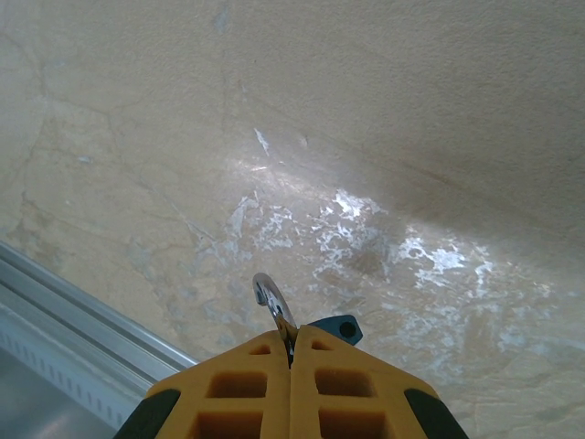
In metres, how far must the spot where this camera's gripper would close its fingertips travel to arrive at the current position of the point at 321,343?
0.01

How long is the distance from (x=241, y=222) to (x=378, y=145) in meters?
0.07

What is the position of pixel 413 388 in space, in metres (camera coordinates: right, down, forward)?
(0.022, 0.031, 0.065)

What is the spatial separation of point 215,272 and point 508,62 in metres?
0.14

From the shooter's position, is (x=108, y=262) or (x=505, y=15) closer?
(x=505, y=15)

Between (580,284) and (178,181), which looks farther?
(178,181)

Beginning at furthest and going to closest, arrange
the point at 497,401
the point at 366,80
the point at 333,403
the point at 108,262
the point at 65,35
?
1. the point at 108,262
2. the point at 65,35
3. the point at 497,401
4. the point at 366,80
5. the point at 333,403

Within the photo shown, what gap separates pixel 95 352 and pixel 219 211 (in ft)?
0.60

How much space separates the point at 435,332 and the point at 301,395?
0.09 metres

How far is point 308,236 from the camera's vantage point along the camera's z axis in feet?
0.48

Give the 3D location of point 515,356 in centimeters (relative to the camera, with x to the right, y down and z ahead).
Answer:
(8.1, 5.0, 12.8)

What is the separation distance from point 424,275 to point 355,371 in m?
0.07

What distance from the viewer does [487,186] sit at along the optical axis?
0.11m

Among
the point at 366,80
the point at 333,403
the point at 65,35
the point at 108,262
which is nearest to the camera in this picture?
the point at 333,403

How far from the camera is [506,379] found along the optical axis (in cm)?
13.2

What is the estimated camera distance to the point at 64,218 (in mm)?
217

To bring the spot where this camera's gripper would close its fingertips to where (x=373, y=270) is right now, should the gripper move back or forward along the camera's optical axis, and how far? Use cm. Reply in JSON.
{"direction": "forward", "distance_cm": 4.6}

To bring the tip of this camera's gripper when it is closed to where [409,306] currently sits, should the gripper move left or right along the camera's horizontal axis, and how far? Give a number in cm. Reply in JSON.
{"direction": "right", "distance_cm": 4.5}

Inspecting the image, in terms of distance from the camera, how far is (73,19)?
0.16 m

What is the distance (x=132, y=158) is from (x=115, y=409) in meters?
0.22

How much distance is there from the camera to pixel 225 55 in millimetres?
134

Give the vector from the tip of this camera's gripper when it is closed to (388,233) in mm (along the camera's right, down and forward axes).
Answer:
(35, -28, 38)

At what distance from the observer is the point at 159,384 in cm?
6.7

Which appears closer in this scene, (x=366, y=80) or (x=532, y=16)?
(x=532, y=16)

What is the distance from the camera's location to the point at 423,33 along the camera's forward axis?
105mm

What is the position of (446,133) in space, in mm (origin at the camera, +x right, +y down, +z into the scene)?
(49, -26, 112)

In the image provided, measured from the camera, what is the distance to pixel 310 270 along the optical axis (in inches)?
6.01
